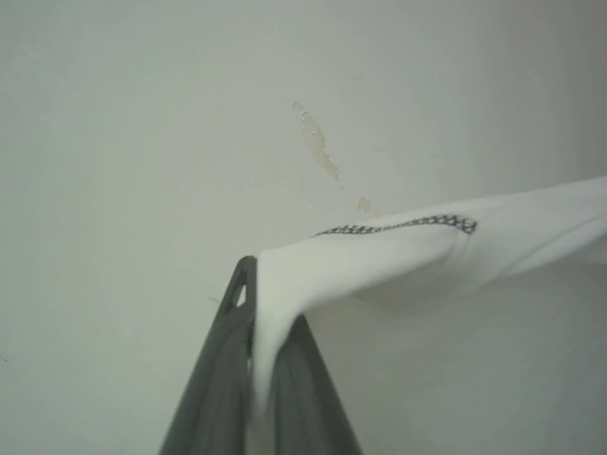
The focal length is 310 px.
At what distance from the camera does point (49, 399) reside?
23.1 centimetres

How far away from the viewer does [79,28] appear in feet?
0.721

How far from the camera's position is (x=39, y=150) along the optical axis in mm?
211

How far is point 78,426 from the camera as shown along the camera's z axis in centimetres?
23.8

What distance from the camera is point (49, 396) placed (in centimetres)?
23.1
